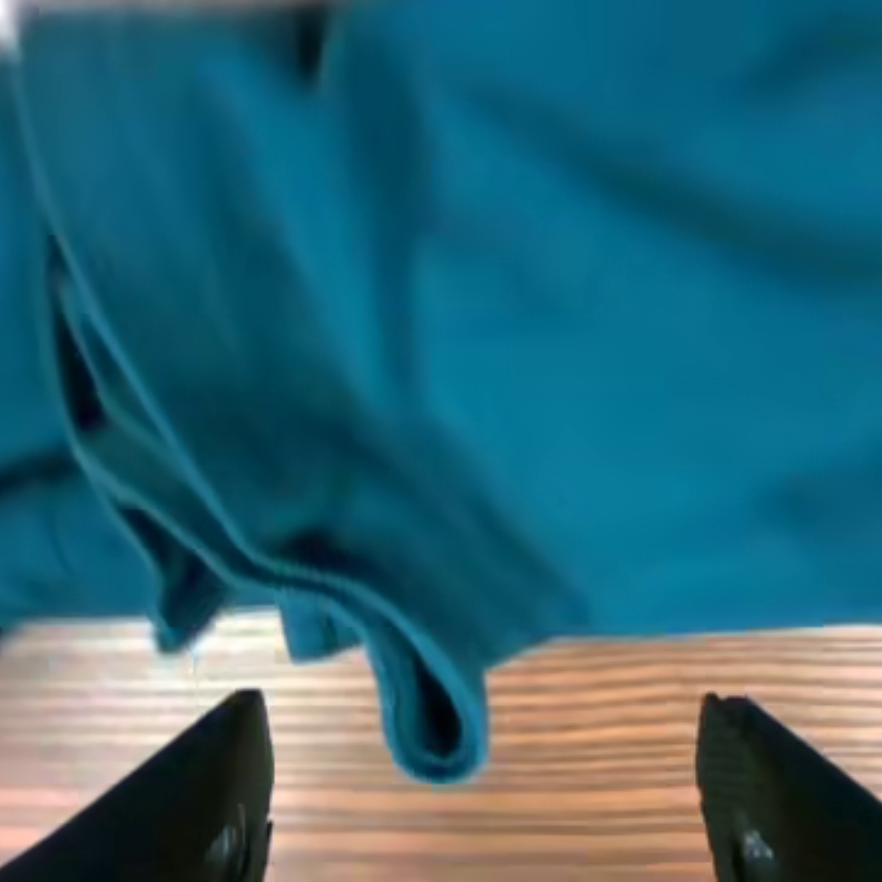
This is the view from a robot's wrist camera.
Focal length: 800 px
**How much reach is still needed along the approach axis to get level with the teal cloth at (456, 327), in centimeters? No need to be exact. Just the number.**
9

